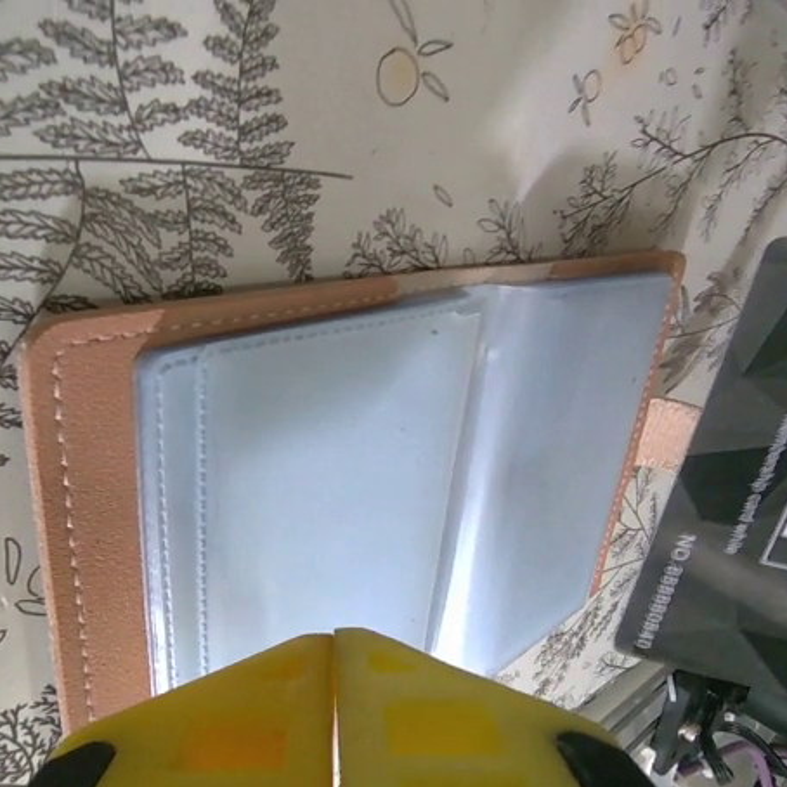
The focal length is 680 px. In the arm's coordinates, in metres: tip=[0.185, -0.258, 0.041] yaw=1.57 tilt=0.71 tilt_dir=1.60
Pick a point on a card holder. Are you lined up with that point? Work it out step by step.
Card holder: pixel (396, 455)
Going straight down, the gripper lands at: (266, 606)
Offset right in the picture ≈ 0.028 m
Offset up in the picture ≈ 0.017 m
Picture right, in the arm's axes = (cos(yaw), sin(yaw)) = (cos(1.57), sin(1.57)) = (0.001, 1.000)
Picture up, in the arm's axes = (-sin(yaw), cos(yaw)) = (-1.000, 0.001)
Move = offset right * picture right + offset up * picture up = 0.028 * (0.001, 1.000) + 0.017 * (-1.000, 0.001) = (-0.017, 0.028) m
Target = tip + move = (0.185, -0.258) + (-0.017, 0.028) = (0.168, -0.230) m
Length of the move = sqrt((-0.017)^2 + 0.028^2) = 0.033 m
Lined up (within 0.02 m)? 0.033 >= 0.02, so no
